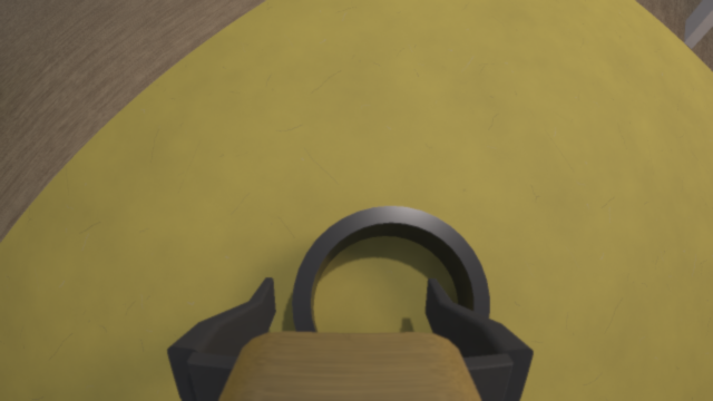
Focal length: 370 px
The depth at the surface at 531,13 is 11.1 in.
Between the surface at 515,242 and the surface at 49,262, the distance is 11.4 in.
The range from the camera to the surface at 309,98 is 9.0 in.
The surface at 232,12 and the surface at 143,309 sit about 65.6 in from each other.
The depth at the surface at 700,97 is 10.8 in.
In this photo, of the surface at 515,242 and the surface at 143,309, the more distant one is the surface at 515,242.
In this photo, of the surface at 232,12 and the surface at 49,262, the more distant one is the surface at 232,12.
